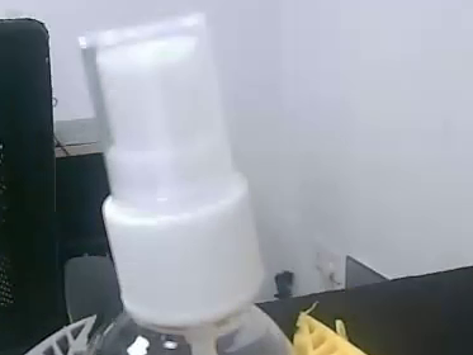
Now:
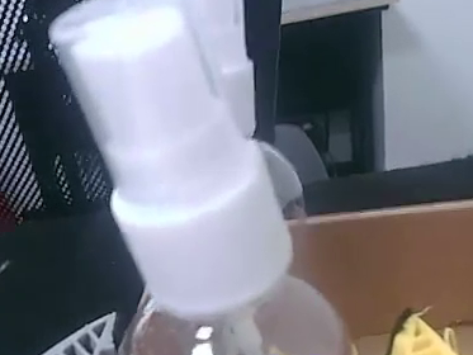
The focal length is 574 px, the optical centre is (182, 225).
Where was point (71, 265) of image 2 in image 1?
out of view
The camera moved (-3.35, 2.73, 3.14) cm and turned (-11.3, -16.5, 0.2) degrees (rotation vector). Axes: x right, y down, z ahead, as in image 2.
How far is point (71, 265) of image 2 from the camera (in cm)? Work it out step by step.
In image 1: out of view, so can't triangulate
Estimated depth ≈ 33.8 cm
